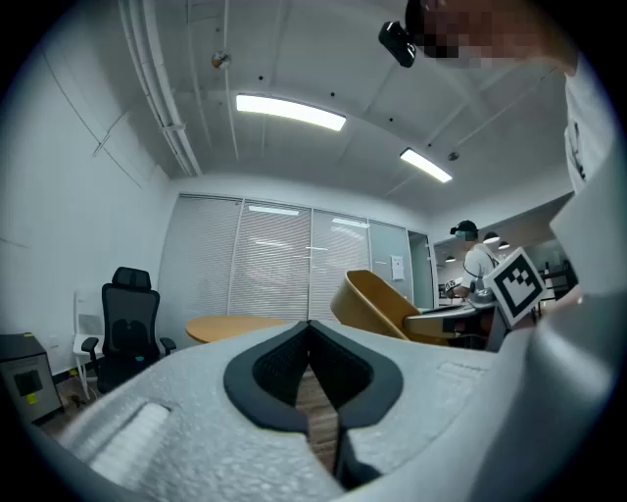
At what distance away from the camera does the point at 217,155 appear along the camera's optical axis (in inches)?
82.93

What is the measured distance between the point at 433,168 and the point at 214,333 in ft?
11.439

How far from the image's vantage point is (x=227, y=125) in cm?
188.3

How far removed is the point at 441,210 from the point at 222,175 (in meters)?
5.043

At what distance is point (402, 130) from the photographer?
80.83 inches

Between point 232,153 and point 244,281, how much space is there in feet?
7.446

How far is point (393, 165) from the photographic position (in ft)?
9.093

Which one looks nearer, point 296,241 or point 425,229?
point 296,241

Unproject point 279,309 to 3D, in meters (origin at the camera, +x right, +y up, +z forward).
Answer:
(-0.466, -0.824, 1.913)

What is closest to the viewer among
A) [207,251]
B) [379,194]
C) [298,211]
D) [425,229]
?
[207,251]

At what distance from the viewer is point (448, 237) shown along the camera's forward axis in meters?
2.892

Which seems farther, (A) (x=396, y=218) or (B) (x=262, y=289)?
(A) (x=396, y=218)

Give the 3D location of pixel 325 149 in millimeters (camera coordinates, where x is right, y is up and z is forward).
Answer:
(233, 1945, 2555)

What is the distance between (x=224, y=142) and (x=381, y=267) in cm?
378.8

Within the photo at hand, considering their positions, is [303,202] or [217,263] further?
[303,202]

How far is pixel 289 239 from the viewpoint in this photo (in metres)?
2.187

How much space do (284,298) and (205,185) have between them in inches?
85.35

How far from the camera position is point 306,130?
218.2 centimetres

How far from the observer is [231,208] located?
203.2cm

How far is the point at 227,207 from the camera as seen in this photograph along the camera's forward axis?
6.619ft

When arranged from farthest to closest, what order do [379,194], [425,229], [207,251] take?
[425,229]
[379,194]
[207,251]

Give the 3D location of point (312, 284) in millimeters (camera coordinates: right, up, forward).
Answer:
(-26, -521, 2121)

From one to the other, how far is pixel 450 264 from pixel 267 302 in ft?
13.753
